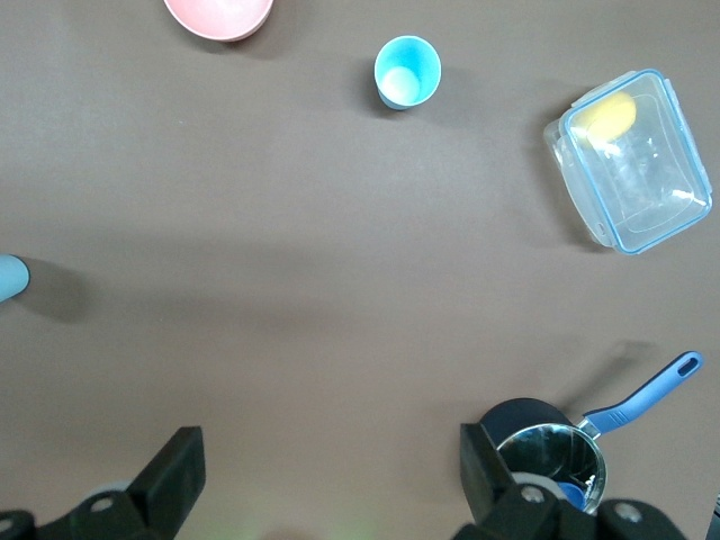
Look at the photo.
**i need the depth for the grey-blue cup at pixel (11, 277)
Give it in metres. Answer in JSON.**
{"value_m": 0.559}

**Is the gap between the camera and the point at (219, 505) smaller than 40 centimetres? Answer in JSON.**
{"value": false}

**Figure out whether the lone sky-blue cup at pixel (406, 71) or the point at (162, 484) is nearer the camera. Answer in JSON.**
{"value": "point at (162, 484)"}

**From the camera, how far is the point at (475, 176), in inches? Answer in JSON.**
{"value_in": 23.3}

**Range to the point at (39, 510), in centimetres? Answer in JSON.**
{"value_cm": 66.5}

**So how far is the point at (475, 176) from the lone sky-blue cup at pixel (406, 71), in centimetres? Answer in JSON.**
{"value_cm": 16.3}

